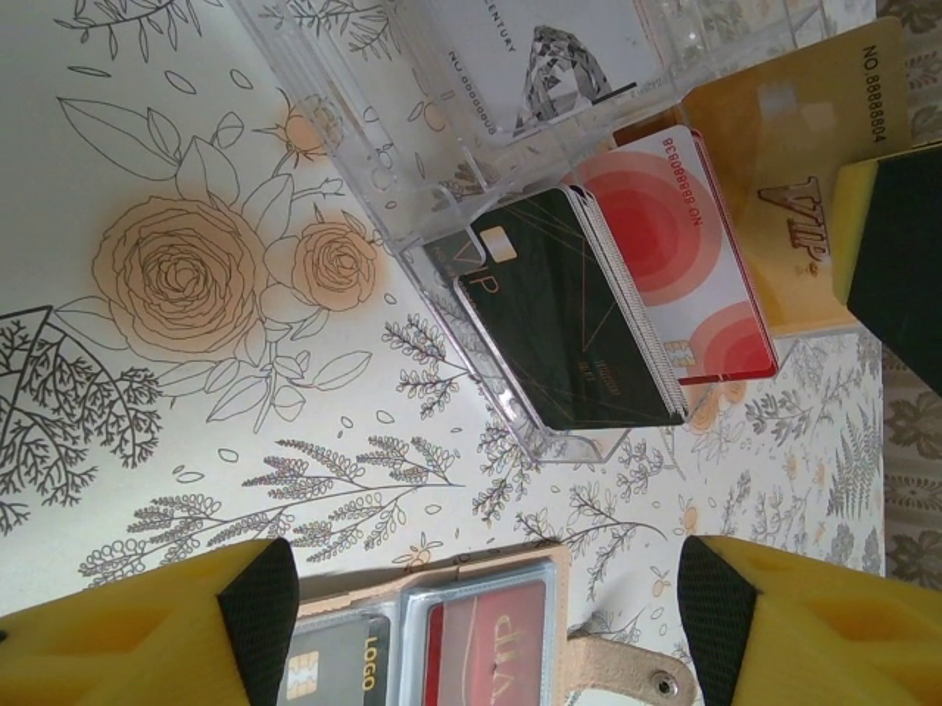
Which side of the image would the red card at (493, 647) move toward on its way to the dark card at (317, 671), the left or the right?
left
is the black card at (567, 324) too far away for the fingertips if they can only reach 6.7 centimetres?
Yes
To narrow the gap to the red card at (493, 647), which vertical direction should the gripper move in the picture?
down
